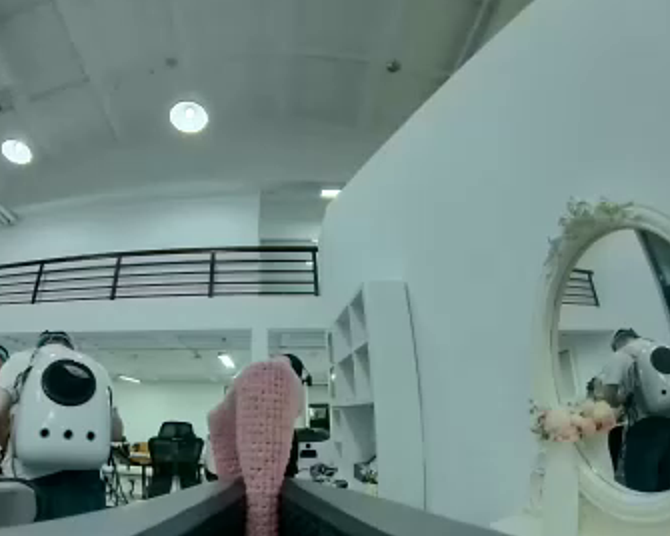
**Which is at a greater distance from the camera, the surface at (x=371, y=259) or the surface at (x=531, y=417)?**
The surface at (x=371, y=259), I'd say.

**Is the surface at (x=413, y=491) more than 0.8 m from where the picture was taken? Write 1 for yes and 0 for no.**
1

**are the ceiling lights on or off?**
On

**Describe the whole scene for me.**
It's a big white indoor space with a high ceiling, round lights and a dark-railed balcony along the back. A pink knitted item is in front of the camera at the bottom, with a person wearing a white backpack-like unit on the left and a black office chair behind. On the right there's a white shelf unit and an oval mirror decorated with flowers.

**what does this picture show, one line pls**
A wide view of a white, high-ceilinged room with a pink knitted item up close, a person wearing a white pack, and a flower-trimmed mirror on the wall side.

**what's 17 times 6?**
102

**Is the surface at (x=173, y=93) further away from the camera than the point at (x=265, y=417)? Write 1 for yes and 0 for no.**
1

